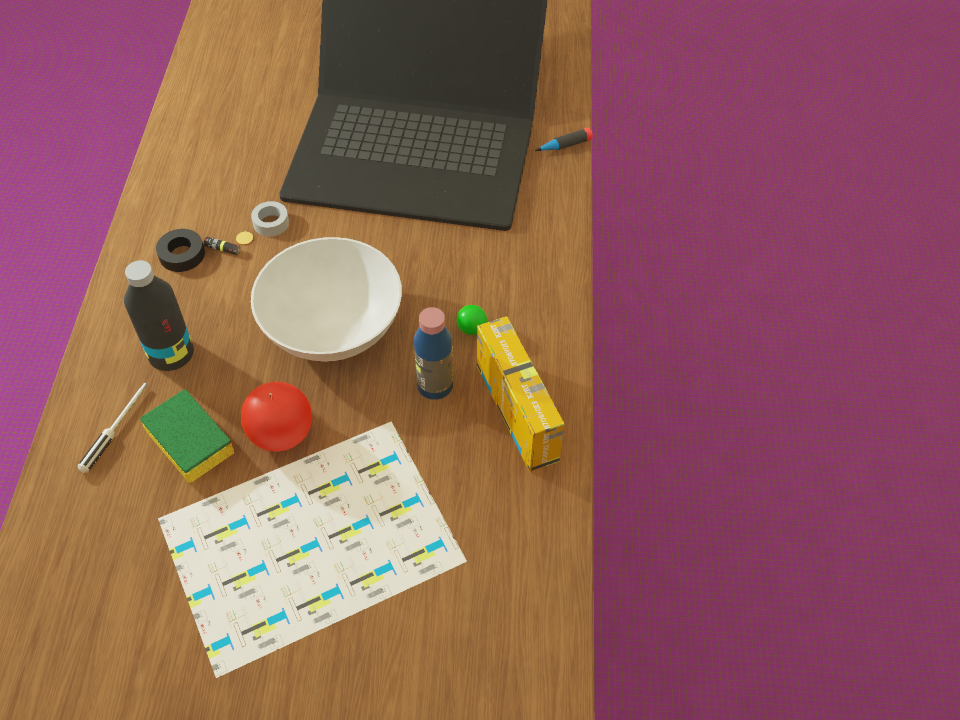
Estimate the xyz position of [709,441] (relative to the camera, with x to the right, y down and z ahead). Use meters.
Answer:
(0.469, 0.166, 2.129)

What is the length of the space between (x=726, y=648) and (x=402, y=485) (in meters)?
0.910

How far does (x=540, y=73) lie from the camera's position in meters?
1.681

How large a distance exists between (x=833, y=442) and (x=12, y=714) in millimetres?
1611

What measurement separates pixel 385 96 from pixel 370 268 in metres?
0.368

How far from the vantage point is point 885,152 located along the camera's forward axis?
2627 millimetres

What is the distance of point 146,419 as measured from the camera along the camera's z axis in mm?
1257

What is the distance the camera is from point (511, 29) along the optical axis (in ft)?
5.114

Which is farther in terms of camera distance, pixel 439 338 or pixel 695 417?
pixel 695 417

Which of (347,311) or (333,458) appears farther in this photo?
(347,311)

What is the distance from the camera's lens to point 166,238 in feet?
4.733

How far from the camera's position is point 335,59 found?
5.278ft

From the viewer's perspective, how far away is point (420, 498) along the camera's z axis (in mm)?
1232

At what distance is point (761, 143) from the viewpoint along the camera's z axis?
8.672ft

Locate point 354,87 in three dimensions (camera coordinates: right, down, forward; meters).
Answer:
(-0.195, -0.423, 1.619)

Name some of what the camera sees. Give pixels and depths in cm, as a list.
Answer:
- marker (568,140): 156.7 cm
- box (519,394): 121.3 cm

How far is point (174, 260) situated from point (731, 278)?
138.3 cm

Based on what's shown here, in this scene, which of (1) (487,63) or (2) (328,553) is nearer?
(2) (328,553)
